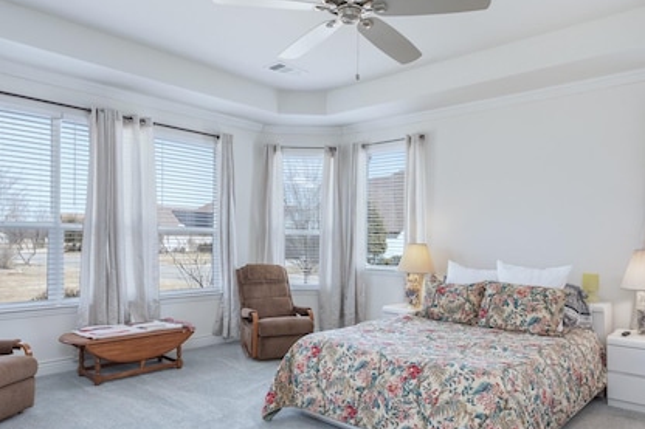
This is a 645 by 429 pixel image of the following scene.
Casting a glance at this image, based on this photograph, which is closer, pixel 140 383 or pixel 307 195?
pixel 140 383

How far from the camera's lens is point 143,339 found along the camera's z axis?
4.32 meters

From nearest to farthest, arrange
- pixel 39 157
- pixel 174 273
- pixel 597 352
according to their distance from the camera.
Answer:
pixel 597 352
pixel 39 157
pixel 174 273

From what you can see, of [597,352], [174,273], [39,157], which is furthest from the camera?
[174,273]

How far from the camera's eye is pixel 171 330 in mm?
4517

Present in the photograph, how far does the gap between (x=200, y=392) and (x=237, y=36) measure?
2.95 metres

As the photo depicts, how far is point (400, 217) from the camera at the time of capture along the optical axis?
19.1 feet

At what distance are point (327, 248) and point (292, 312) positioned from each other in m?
0.98

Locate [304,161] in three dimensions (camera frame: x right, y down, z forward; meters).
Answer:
(-0.23, -0.66, 6.41)

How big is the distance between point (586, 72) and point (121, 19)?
149 inches

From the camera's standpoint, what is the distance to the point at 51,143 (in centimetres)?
457

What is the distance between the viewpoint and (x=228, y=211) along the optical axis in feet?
19.1

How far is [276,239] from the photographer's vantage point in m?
6.16

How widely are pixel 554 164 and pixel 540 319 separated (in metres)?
1.68

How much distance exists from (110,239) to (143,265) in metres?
0.44

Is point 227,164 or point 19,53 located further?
point 227,164

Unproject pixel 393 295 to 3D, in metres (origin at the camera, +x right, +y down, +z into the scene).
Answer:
(0.82, 0.94, 5.78)

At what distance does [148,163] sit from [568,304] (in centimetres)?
410

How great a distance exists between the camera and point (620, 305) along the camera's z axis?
415cm

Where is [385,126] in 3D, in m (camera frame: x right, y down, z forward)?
(0.74, -1.03, 5.97)

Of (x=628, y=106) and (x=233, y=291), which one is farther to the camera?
(x=233, y=291)

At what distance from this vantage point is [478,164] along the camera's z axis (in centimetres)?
517

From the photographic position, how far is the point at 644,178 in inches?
161
